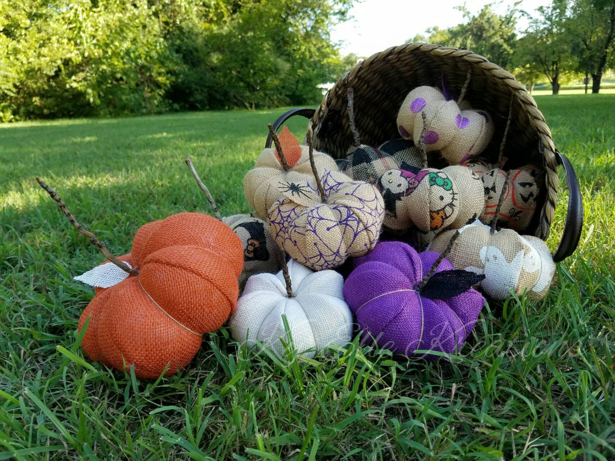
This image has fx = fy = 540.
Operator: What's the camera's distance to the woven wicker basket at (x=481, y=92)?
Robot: Depth: 78.3 cm.
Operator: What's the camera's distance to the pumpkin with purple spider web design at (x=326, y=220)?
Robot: Depth: 56.8 cm.
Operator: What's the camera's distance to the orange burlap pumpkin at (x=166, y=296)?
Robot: Depth: 49.5 cm.
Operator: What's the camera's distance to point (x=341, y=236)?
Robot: Depth: 57.2 cm.
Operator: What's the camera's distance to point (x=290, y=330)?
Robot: Depth: 50.5 cm.
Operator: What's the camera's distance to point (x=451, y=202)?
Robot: Depth: 61.8 cm.
